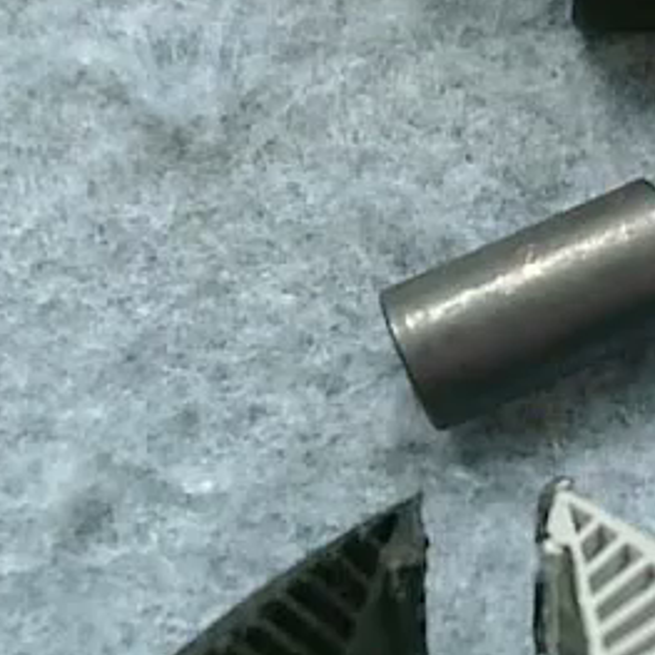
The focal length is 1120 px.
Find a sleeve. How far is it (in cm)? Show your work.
Location: (541, 300)
Edge pixels: (515, 233), (575, 367)
Size in the image = √((575 − 515)² + (367 − 233)²) = 147 px
True size ≈ 1.7 cm
Depth = focal length × true size ÷ size in the image = 1120 × 1.7 ÷ 147 = 13.0 cm
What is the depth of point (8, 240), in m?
0.144
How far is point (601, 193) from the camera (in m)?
0.141
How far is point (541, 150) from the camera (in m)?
0.142
